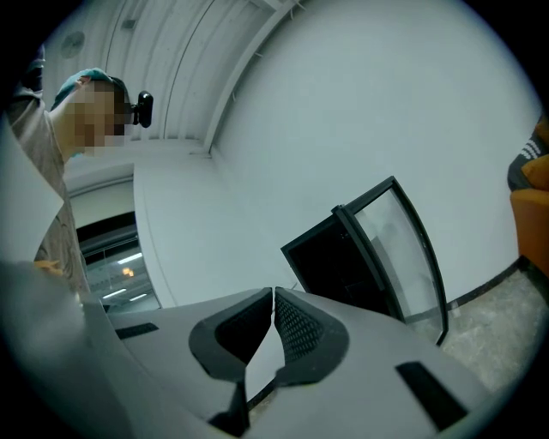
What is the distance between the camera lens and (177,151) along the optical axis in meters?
1.25

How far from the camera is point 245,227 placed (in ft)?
4.31

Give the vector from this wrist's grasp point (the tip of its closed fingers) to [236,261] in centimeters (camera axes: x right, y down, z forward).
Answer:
(-33.3, 30.8, 97.3)

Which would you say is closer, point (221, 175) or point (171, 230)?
point (171, 230)

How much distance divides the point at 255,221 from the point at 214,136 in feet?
4.24

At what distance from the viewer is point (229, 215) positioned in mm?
1280

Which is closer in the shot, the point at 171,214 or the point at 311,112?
the point at 311,112

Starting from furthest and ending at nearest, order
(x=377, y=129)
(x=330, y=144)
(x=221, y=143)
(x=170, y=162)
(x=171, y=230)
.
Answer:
(x=221, y=143) → (x=170, y=162) → (x=171, y=230) → (x=330, y=144) → (x=377, y=129)

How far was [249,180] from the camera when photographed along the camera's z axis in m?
1.25

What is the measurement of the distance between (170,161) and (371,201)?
5.929 ft

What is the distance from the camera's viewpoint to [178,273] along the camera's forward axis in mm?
778

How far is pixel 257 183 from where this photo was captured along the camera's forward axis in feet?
3.88

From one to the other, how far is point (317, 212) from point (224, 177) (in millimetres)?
1172

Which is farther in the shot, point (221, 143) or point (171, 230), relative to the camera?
point (221, 143)

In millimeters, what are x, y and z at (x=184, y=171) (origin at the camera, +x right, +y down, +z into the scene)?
(-1002, -543, 1220)

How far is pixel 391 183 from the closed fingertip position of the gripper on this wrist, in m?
0.63

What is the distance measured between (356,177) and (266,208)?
0.77m

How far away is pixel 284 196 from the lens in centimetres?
103.3

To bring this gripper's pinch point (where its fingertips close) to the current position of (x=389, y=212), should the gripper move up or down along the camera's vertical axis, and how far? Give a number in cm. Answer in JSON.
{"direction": "up", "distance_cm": 10.2}

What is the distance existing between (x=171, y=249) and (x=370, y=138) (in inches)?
59.50

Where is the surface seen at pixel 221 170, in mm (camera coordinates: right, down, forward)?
(-656, -621, 1467)

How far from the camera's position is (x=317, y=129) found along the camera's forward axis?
29.16 inches

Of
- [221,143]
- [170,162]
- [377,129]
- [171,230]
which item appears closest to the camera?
[377,129]

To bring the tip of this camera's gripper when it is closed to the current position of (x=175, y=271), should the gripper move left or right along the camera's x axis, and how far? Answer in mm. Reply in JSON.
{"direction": "left", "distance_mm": 717}

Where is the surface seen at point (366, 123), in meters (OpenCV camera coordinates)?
(0.518, -0.550, 0.541)

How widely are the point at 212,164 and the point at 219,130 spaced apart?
1.496ft

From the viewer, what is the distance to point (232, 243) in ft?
3.75
